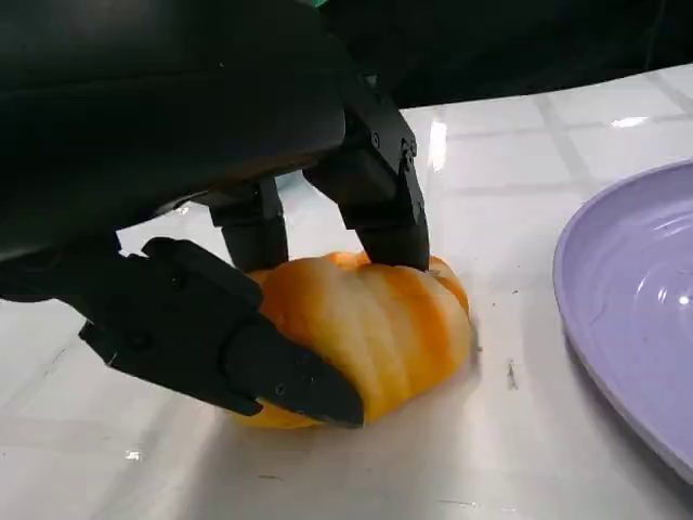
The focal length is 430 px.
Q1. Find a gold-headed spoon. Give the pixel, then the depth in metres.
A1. I can't see the gold-headed spoon here.

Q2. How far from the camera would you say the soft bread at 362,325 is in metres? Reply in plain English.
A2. Somewhere near 0.132 metres.

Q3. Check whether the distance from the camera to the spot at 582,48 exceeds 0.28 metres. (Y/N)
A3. Y

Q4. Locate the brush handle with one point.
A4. I can't tell, because I don't see any brush handle.

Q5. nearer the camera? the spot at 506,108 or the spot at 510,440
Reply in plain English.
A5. The spot at 510,440, it seems.

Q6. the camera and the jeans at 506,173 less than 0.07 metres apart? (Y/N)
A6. I'd need a view that shows the jeans, and this one doesn't.

